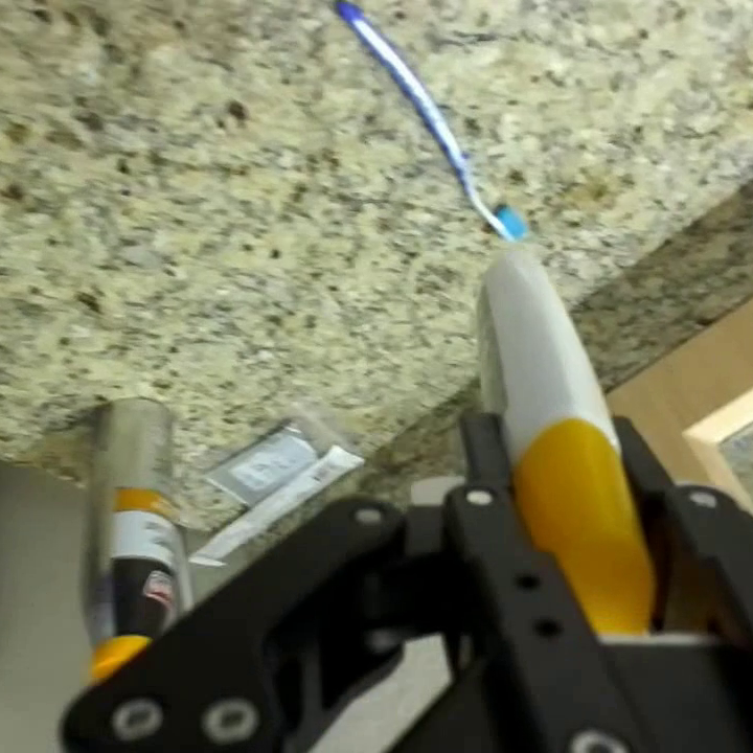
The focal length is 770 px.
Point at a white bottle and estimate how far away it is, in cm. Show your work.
Pixel: (534, 345)
Endpoints: (510, 463), (614, 426)
Span in the image = √((614 − 510)² + (463 − 426)²) = 110 px
Real span ≈ 2.2 cm
Distance from the camera = focal length × real span / span in the image = 770 × 2.2 / 110 = 15.4 cm
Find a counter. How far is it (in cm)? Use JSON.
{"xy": [59, 241], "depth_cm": 43.0}
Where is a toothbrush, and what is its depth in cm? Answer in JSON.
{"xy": [425, 108], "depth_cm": 41.4}
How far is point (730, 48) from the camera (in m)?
0.432
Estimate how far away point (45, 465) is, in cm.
55.7
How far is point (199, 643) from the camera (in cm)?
9.2
